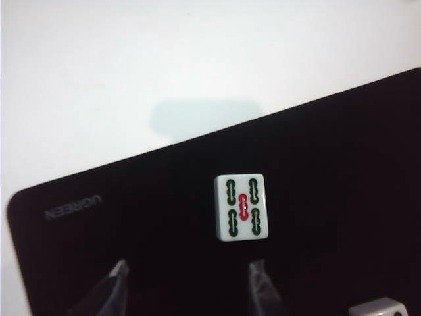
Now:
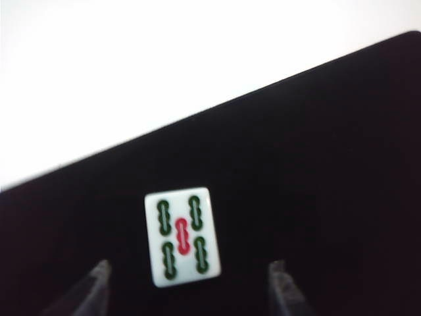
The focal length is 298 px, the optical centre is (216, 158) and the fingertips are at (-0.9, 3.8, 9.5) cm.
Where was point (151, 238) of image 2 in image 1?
[220, 205]
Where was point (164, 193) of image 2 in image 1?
[231, 174]
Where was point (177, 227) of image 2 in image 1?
[240, 200]
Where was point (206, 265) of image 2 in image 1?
[259, 229]
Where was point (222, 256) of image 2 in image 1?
[269, 224]
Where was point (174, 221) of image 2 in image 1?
[238, 195]
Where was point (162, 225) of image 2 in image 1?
[229, 197]
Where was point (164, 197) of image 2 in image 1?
[231, 178]
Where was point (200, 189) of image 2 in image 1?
[257, 174]
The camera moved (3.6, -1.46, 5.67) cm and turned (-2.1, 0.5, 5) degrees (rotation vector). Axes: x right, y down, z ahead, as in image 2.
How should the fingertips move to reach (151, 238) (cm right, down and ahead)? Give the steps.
Same point in image 1: (220, 205)
Lens distortion: small
Corrected for the turn = (220, 205) rotated by (2.1, -0.5, -5) degrees = (221, 193)
Shift in x = 221 - 151 = 70 px
Pixels from centre = 221 - 216 = 5 px
Depth = (focal length * move right - pixels from centre * move ahead) / shift = (298 * 3.6 - 5 * 5.67) / 70 = (1072.8 - 28.35) / 70 = 1044.45 / 70 = 14.9 cm
Right of the camera = (x - centre x) * depth / focal length = (151 - 216) * 14.9 / 298 = -3.2 cm
Down from the camera = (y - centre y) * depth / focal length = (238 - 158) * 14.9 / 298 = 4.0 cm
From the fingertips = (right, down, depth) - fingertips = (-3.2, 4.0, 14.9) - (-0.9, 3.8, 9.5) = (-2.3, 0.2, 5.4) cm
If I closed now, would that point be between the fingertips? no
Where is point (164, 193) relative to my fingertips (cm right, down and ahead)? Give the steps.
Same point in image 1: (231, 174)
Lens distortion: small
Corrected for the turn = (231, 174) rotated by (2.1, -0.5, -5) degrees = (229, 162)
Shift in x = 229 - 164 = 65 px
Pixels from centre = 229 - 216 = 13 px
Depth = (focal length * move right - pixels from centre * move ahead) / shift = (298 * 3.6 - 13 * 5.67) / 65 = (1072.8 - 73.71) / 65 = 999.09 / 65 = 15.4 cm
Right of the camera = (x - centre x) * depth / focal length = (164 - 216) * 15.4 / 298 = -2.7 cm
Down from the camera = (y - centre y) * depth / focal length = (193 - 158) * 15.4 / 298 = 1.8 cm
From the fingertips = (right, down, depth) - fingertips = (-2.7, 1.8, 15.4) - (-0.9, 3.8, 9.5) = (-1.8, -2.0, 5.9) cm
If I closed now, would that point be between the fingertips? no
